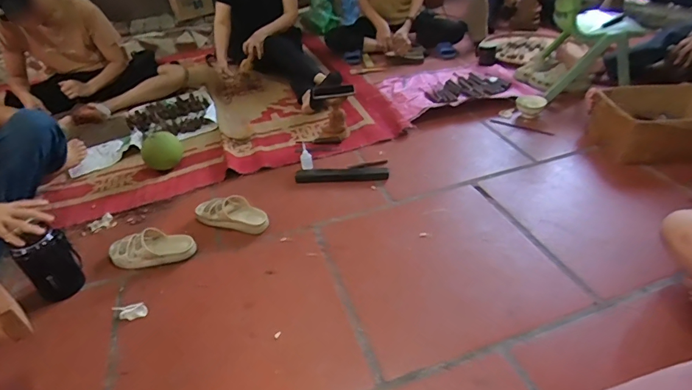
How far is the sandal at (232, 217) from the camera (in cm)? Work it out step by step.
Edge pixels: (195, 208), (269, 222)
True span ≈ 21.8 cm
Span in the image = √((269 - 195)² + (222 - 208)²) = 75 px
Focal length ≈ 410 px
Distance = focal length · true span / span in the image = 410 · 21.8 / 75 = 119.2 cm
